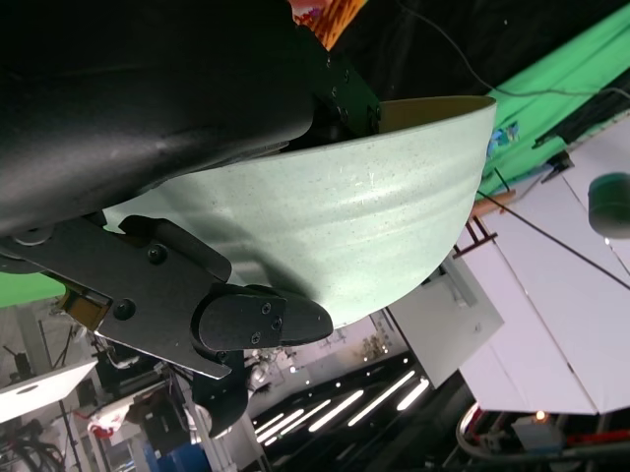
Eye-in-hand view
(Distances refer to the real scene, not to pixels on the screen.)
pixel (513, 93) to pixel (281, 436) dist:
5.22 m
line length pixel (185, 409) to pixel (387, 411):
3.20 m
Euclidean distance pixel (154, 366) to pixel (598, 269):
2.49 m
pixel (154, 366) z distance from camera:
2.52 m
deeper object, pixel (513, 93) vs pixel (598, 269):
pixel (598, 269)
farther object (pixel (185, 409) | pixel (387, 411)):
pixel (387, 411)
pixel (281, 436) z distance from camera:
4.94 m
camera range to pixel (572, 132):
1.09 m
